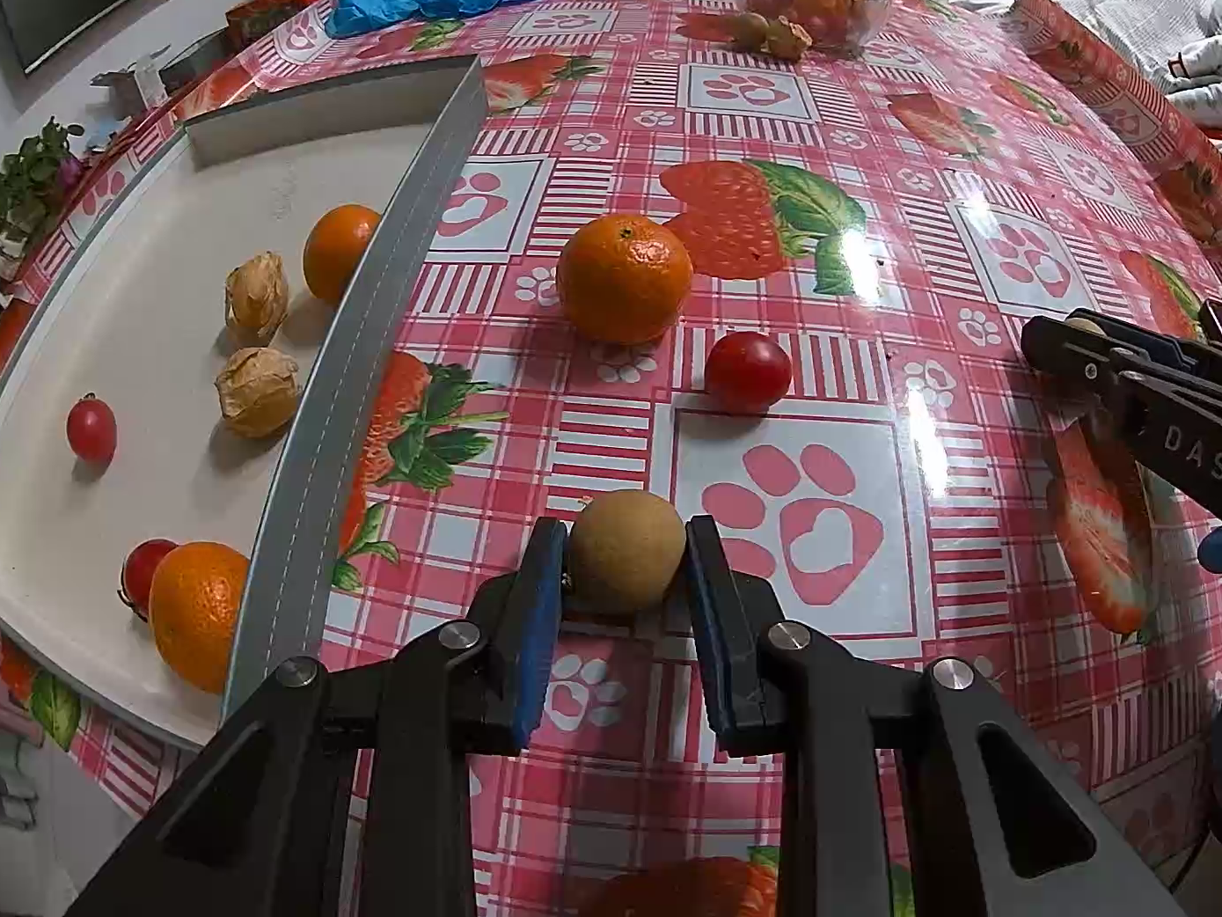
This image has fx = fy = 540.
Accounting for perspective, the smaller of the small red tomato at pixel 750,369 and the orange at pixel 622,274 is the small red tomato.
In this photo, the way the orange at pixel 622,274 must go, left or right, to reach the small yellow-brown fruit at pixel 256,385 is left.
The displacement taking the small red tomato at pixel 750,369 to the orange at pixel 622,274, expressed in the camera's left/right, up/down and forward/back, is 3.3 centimeters to the left, 2.5 centimeters up and 0.2 centimeters forward.
